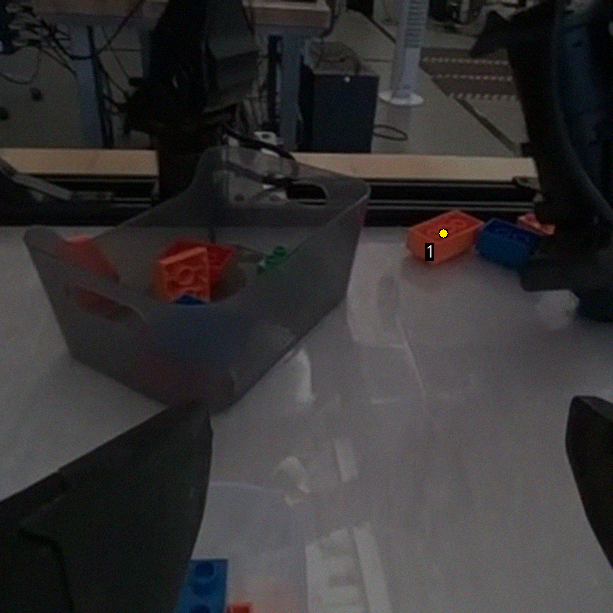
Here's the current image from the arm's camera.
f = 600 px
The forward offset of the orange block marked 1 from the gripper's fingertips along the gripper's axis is 15.8 inches.
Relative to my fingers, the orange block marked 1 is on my right.
